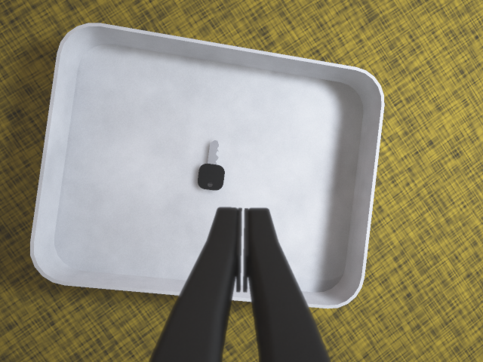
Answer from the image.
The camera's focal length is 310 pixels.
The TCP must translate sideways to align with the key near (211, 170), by 0.027 metres left.
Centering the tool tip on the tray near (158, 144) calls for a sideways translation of 0.070 metres left.
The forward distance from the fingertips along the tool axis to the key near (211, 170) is 0.130 metres.
